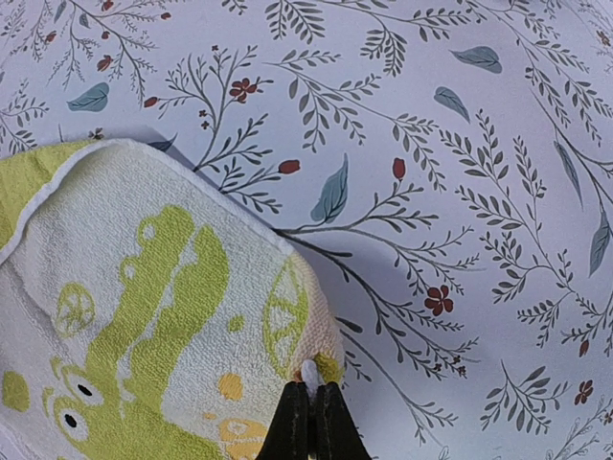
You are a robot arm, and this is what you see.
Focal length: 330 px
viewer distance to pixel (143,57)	154mm
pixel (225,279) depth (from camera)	137mm
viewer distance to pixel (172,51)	153mm
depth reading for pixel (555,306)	137mm
